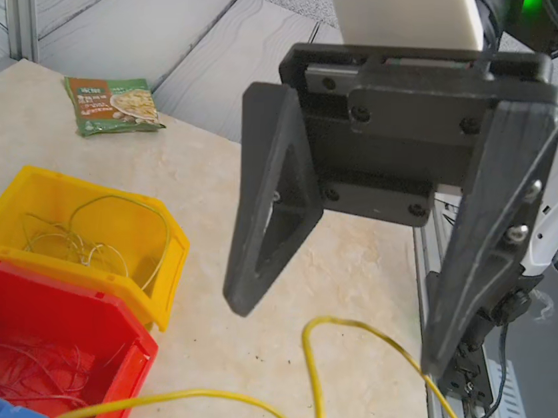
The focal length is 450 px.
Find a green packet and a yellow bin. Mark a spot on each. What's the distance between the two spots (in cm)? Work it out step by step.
Green packet: pixel (113, 103), depth ≈ 69.6 cm
Yellow bin: pixel (87, 233), depth ≈ 49.6 cm
Offset in the image plane ≈ 19.6 cm
Depth offset = 69.6 - 49.6 = 20.0 cm
Total distance = √(offset in the image plane² + depth offset²) = √(19.6² + 20.0²) = 28.0 cm
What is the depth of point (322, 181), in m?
0.195
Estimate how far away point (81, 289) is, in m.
0.376
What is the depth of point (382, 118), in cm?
16.1
